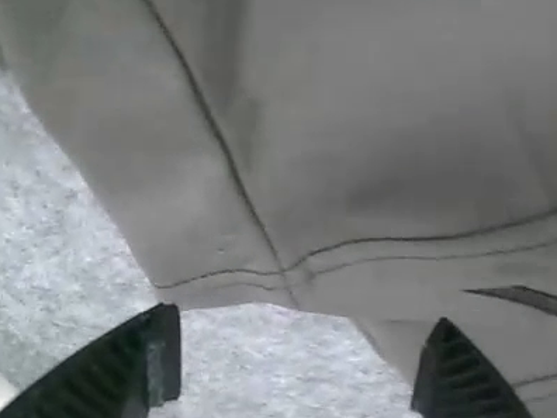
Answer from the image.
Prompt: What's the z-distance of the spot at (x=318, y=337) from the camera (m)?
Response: 0.197

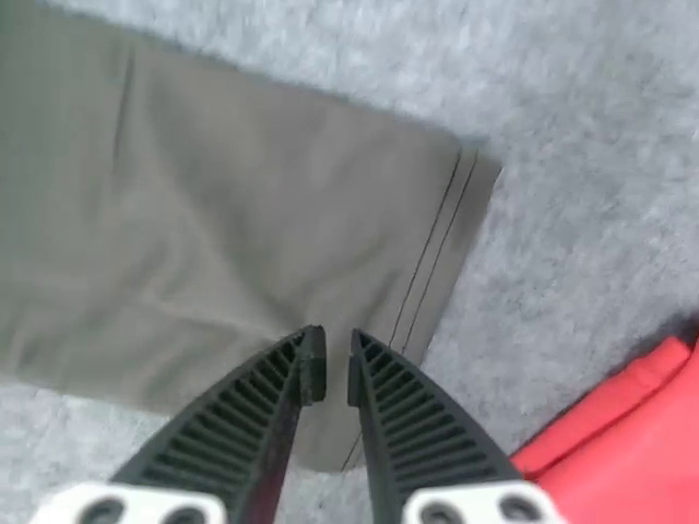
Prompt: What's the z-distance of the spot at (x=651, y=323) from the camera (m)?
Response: 0.251

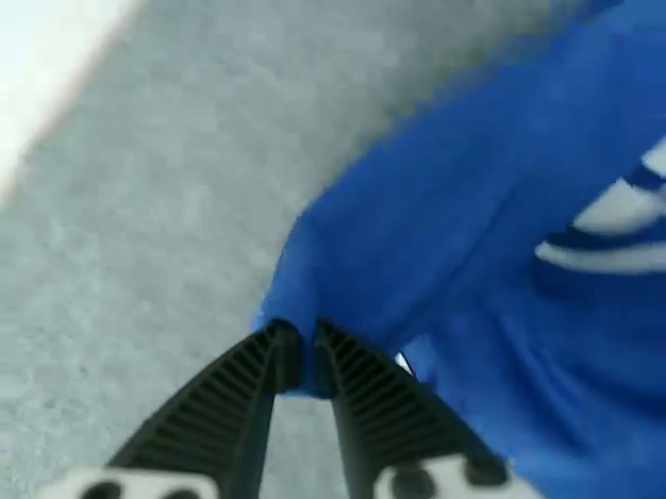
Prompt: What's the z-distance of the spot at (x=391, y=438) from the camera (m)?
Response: 0.086

